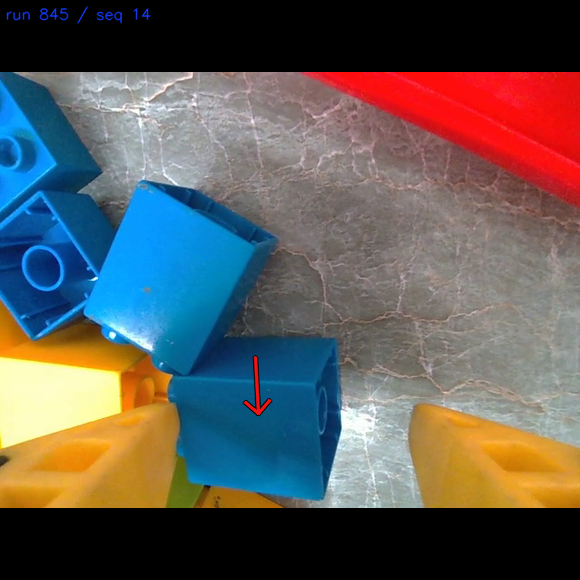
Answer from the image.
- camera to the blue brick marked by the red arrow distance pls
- approx. 8.7 cm
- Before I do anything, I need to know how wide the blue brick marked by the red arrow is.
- approx. 4.5 cm
